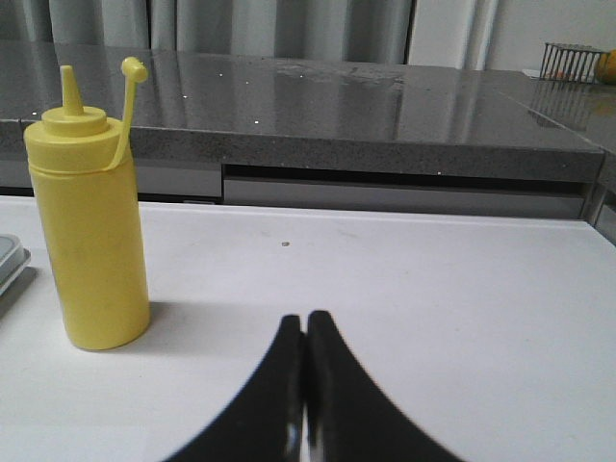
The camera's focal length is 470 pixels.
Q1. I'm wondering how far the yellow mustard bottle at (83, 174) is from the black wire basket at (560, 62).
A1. The real-world distance between the black wire basket at (560, 62) and the yellow mustard bottle at (83, 174) is approximately 104.5 cm.

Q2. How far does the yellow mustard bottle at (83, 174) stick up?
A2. In this pose, the height of the yellow mustard bottle at (83, 174) is 18.4 cm.

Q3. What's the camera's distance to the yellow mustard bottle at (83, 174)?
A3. The camera is separated from the yellow mustard bottle at (83, 174) by 29.8 cm.

